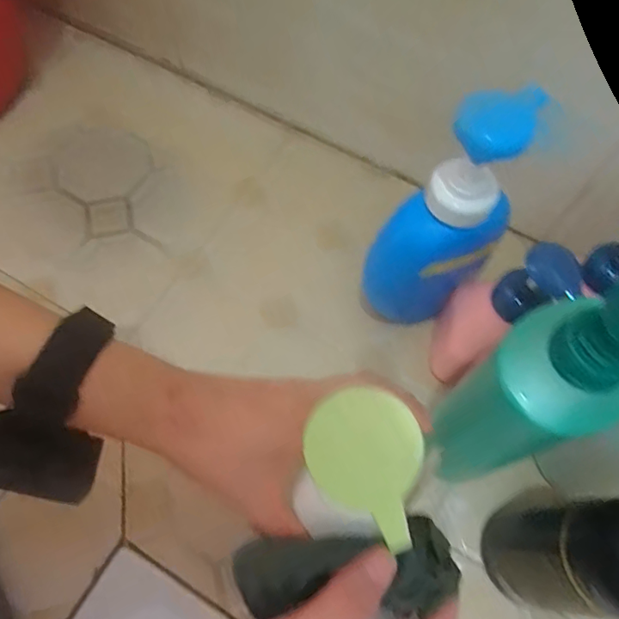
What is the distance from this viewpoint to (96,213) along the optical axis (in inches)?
19.69

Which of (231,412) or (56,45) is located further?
(56,45)

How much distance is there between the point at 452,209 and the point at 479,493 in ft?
0.75

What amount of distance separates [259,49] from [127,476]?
18.11 inches

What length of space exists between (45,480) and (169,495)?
0.511 ft

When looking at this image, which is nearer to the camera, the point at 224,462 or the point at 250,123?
the point at 224,462

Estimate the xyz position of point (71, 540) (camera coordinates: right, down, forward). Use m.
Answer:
(-0.177, 0.172, 0.370)

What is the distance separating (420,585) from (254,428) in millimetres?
103

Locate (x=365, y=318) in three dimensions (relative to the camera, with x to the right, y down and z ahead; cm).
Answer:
(5.3, 0.8, 46.7)

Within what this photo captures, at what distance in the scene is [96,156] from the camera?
1.749ft

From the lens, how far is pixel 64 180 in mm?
524

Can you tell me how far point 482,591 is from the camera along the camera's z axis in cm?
37.0

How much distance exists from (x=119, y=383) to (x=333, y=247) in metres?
0.29

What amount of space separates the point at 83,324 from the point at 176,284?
0.19 m

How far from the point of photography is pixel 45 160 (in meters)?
0.54

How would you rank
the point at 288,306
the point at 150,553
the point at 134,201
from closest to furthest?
the point at 150,553 → the point at 288,306 → the point at 134,201

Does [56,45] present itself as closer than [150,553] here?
No

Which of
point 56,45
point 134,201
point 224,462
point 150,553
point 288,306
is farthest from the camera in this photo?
point 56,45

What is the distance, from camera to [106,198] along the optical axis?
1.694ft

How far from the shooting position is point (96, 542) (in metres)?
0.37

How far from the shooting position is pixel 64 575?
36.2 centimetres

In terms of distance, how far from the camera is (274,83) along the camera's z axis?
0.59m

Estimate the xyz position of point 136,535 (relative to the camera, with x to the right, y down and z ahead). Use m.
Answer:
(-0.132, 0.172, 0.379)
